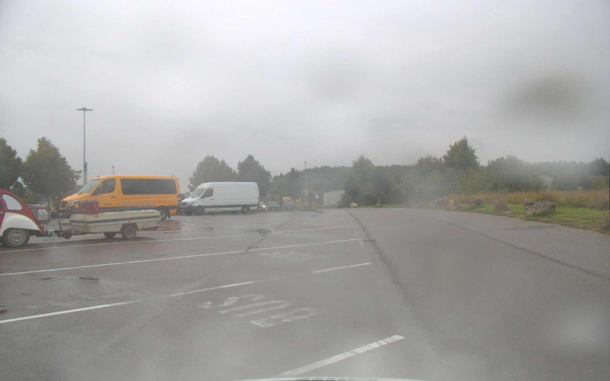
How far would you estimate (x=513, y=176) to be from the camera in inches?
2586

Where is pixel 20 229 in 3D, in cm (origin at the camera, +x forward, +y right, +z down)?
(1302, -735, 101)

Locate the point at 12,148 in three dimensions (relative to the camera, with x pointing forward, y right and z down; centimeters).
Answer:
(3815, -2211, -280)

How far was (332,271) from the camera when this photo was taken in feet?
29.9

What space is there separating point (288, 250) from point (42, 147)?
38.4 m

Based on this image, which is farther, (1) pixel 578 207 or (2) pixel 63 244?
(1) pixel 578 207

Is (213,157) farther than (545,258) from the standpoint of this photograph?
Yes

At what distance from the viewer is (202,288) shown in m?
7.80

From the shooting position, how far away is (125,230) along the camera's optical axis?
14732 mm

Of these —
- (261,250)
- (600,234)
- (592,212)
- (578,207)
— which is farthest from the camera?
(578,207)

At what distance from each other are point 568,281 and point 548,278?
0.39m

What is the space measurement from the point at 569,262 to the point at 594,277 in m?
1.54

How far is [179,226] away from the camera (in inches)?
1089

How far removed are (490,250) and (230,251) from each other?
6005mm

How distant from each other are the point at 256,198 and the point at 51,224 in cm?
3035

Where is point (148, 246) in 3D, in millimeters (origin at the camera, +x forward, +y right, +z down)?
(13269, -4171, 1464)

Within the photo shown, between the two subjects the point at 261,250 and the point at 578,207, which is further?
the point at 578,207

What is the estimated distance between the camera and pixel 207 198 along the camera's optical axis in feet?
135

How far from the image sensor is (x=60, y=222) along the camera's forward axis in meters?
14.1

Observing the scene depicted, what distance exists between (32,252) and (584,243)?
13476mm

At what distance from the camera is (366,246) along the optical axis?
12.9m

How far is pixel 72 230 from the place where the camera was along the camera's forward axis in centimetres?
1443

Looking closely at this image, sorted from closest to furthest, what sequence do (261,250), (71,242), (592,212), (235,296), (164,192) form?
(235,296)
(261,250)
(71,242)
(592,212)
(164,192)
